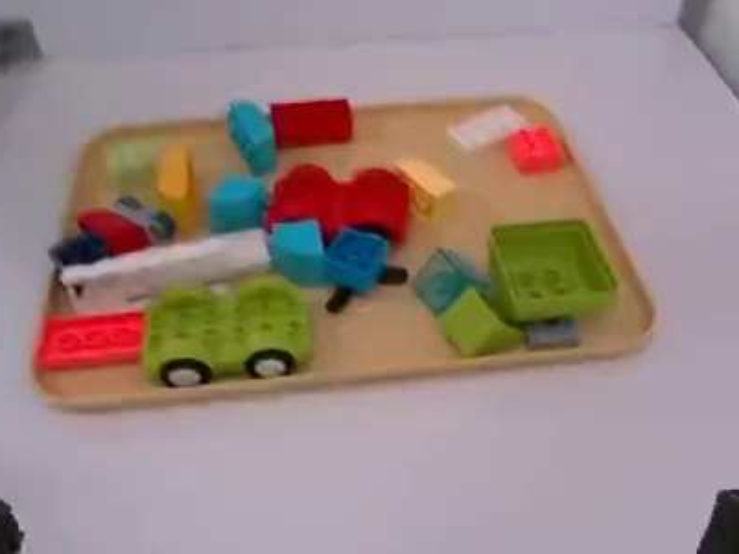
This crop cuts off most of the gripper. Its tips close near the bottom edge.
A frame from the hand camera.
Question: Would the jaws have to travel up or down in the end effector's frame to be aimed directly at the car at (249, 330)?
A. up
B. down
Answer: B. down

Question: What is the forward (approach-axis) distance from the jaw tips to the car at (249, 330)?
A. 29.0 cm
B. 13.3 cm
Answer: A. 29.0 cm

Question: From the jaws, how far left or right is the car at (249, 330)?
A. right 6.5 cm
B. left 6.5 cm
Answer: B. left 6.5 cm

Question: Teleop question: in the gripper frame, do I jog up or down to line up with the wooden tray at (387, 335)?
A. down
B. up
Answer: A. down

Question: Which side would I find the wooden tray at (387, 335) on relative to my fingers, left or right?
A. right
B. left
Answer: A. right

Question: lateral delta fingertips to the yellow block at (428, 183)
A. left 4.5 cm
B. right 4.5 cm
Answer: B. right 4.5 cm

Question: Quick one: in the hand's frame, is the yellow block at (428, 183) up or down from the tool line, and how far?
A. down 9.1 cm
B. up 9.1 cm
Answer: A. down 9.1 cm

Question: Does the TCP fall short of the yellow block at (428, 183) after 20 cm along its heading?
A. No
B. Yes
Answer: B. Yes

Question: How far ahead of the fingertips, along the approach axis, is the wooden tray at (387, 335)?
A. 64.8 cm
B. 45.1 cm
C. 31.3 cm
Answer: C. 31.3 cm

